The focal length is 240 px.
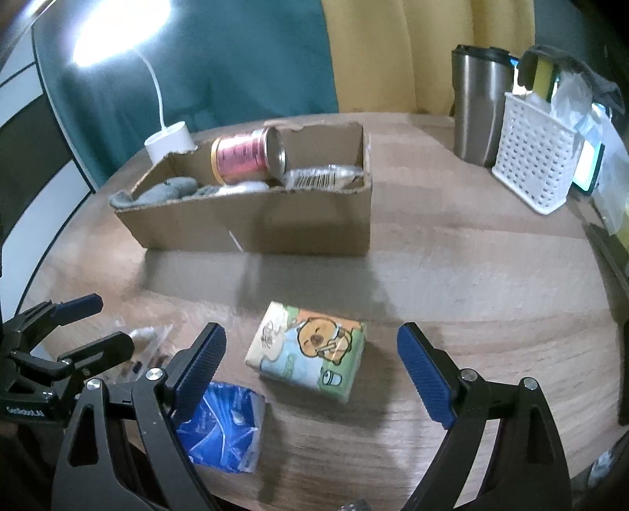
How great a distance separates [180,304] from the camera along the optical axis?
0.629ft

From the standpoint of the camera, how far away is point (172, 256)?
233 mm

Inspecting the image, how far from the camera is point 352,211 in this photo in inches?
6.13

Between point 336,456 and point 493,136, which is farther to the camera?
point 493,136

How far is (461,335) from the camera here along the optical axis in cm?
13.8

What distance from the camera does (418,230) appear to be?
20.3 cm

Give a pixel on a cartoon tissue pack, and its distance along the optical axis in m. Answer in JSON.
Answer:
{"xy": [310, 357], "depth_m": 0.125}

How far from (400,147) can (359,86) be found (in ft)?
0.64

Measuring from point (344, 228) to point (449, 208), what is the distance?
12.7 centimetres

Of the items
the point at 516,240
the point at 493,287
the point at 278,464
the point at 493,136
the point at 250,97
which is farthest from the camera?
the point at 250,97

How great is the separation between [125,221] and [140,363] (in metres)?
0.15

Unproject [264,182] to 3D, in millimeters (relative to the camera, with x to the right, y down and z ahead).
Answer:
(-48, -76, 231)

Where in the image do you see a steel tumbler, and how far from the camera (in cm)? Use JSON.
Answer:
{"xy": [477, 106], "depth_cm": 19.9}

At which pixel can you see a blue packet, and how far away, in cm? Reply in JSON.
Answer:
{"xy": [224, 428], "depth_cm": 11.1}

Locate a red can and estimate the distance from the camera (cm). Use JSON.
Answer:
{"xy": [245, 155], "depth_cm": 20.6}

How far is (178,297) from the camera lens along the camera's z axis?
0.20 metres

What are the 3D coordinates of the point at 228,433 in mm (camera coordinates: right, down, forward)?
(-49, 102, 108)

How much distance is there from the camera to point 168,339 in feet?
0.56

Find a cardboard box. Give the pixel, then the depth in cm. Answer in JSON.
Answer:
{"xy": [298, 224], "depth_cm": 17.2}

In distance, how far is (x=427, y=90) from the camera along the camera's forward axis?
1.178 feet

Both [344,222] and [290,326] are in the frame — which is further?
[344,222]

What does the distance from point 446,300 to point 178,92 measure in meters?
0.66

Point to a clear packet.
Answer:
(322, 177)
